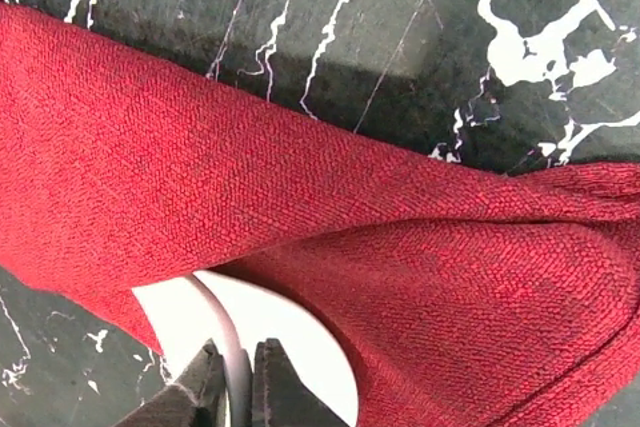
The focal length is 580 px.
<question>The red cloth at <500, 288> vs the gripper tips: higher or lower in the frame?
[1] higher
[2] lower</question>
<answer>[1] higher</answer>
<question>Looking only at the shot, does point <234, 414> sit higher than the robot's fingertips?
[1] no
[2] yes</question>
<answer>[1] no</answer>
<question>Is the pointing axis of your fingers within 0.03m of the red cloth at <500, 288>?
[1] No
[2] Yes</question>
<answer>[1] No</answer>
